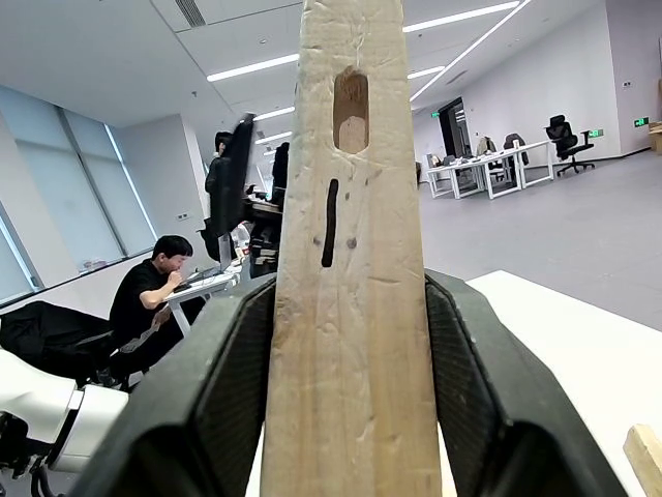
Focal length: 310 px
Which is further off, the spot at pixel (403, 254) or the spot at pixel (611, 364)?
The spot at pixel (611, 364)
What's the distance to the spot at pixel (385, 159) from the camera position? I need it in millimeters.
Roughly 90 mm
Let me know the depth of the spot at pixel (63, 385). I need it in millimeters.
Roughly 300 mm
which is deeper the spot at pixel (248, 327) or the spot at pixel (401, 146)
The spot at pixel (401, 146)
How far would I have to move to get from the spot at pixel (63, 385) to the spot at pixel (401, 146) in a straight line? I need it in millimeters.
Roughly 383 mm
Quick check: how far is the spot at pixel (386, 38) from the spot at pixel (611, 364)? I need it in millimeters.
Roughly 536 mm
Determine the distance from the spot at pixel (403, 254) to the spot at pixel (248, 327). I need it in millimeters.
Roughly 43 mm
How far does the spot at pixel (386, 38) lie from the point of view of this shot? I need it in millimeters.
Roughly 102 mm
